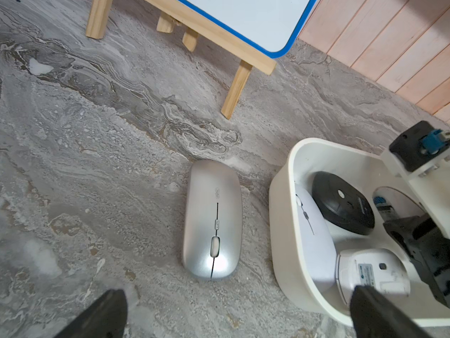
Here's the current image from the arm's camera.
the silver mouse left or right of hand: left
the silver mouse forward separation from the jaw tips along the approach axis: 11.0 cm
